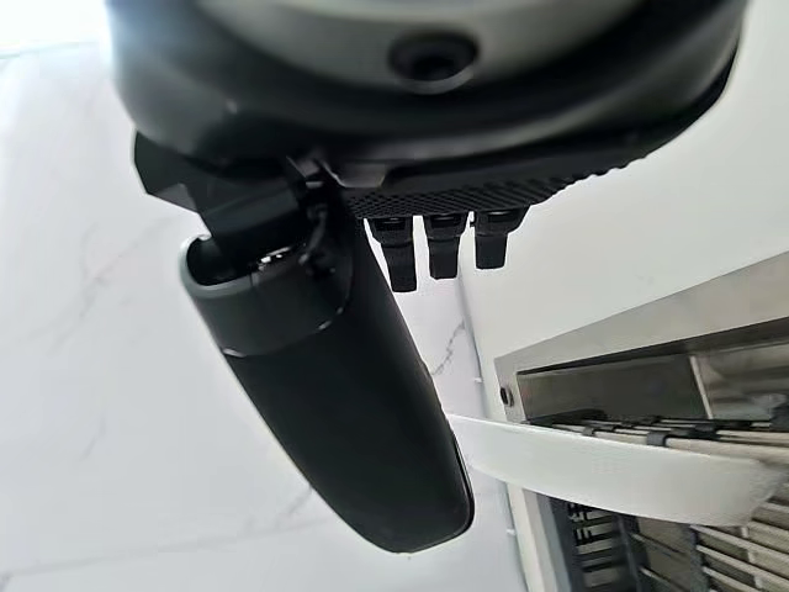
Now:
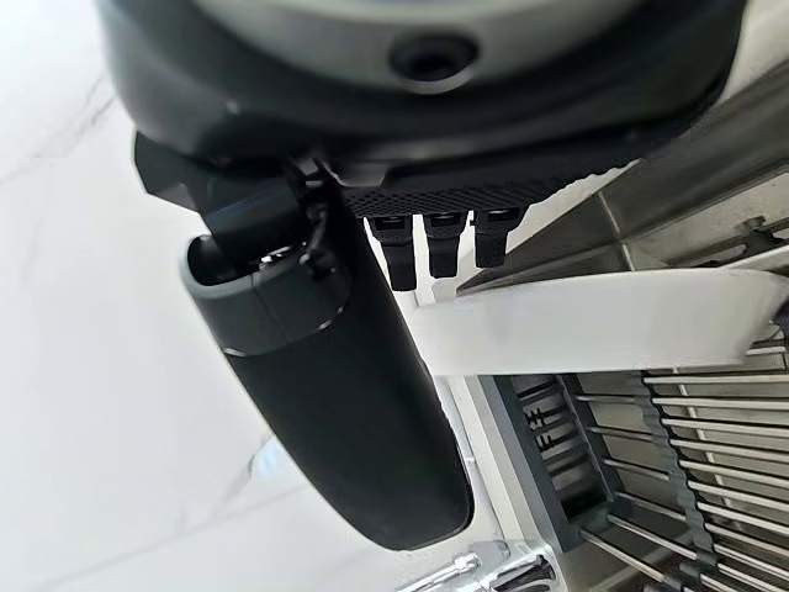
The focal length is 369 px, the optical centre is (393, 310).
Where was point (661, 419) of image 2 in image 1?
[696, 546]
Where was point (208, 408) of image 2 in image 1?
hidden
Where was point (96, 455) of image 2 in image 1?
[199, 443]
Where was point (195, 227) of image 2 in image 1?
hidden
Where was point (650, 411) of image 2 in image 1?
[690, 535]
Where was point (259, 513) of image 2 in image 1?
[312, 526]
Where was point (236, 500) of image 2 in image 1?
[295, 508]
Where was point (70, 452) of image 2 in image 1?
[181, 435]
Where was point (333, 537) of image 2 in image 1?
[370, 566]
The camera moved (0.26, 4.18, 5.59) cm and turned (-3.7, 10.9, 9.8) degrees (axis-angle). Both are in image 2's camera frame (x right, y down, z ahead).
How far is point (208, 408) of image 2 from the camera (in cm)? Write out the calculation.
In image 1: hidden, so can't triangulate
Estimated depth: about 45.6 cm
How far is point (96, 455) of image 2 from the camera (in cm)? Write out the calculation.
In image 1: (199, 443)
Lens distortion: small
With the camera's turn undone = (199, 443) rotated by (3.7, -10.9, -9.8) degrees = (133, 471)
Shift in x = 133 - 96 = 37 px
Pixels from centre = 133 - 393 = -260 px
Depth = (focal length * move right - pixels from centre * move ahead) / shift = (369 * 0.26 - (-260) * 5.59) / 37 = (95.94 - (-1453.4)) / 37 = 1549.34 / 37 = 41.9 cm
